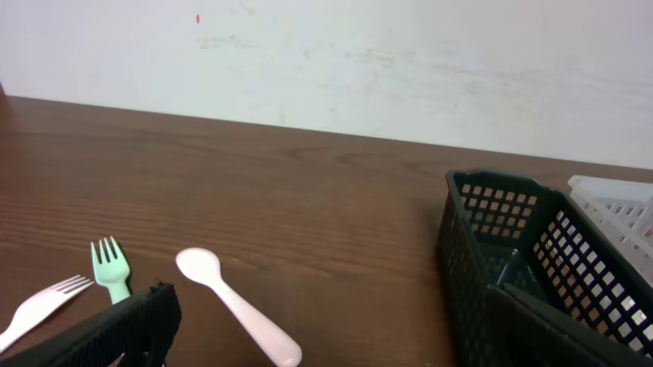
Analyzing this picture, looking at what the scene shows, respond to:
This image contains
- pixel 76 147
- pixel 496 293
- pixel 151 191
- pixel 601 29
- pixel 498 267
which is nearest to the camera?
pixel 496 293

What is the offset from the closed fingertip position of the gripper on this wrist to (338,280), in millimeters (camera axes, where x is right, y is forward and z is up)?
(10, 224, -60)

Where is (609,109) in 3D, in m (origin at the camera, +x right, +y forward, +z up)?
(0.505, 0.591, 0.134)

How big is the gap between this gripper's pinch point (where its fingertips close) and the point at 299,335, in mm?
193

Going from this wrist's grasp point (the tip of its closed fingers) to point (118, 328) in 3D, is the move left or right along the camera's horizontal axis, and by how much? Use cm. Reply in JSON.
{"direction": "left", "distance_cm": 4.5}

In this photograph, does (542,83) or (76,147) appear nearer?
(76,147)

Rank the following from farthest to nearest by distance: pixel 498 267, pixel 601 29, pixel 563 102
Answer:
pixel 563 102 → pixel 601 29 → pixel 498 267

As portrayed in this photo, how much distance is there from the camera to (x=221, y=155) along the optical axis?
1.636ft

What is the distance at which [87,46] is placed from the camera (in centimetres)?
54.0

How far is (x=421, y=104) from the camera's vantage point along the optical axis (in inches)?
23.07

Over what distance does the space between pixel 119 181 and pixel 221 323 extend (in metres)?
0.253

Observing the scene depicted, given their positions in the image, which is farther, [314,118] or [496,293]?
[314,118]

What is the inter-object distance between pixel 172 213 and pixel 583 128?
70.5 cm

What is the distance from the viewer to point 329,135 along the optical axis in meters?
0.610

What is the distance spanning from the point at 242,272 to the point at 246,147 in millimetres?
262

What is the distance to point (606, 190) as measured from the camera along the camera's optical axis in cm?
38.0

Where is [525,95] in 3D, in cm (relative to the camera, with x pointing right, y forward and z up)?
(34.4, 57.5, 15.5)

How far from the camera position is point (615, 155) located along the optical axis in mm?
638

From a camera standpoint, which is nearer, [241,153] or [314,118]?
[241,153]

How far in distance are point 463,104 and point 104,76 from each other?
24.73 inches

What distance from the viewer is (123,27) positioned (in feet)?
1.717

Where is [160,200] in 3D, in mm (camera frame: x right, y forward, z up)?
(-198, 388, -19)

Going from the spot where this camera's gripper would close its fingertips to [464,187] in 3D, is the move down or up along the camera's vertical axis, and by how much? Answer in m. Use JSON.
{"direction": "up", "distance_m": 0.030}

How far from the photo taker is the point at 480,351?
0.217m

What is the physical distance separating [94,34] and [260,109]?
11.27 inches

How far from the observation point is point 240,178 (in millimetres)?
450

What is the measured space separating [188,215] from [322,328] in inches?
7.93
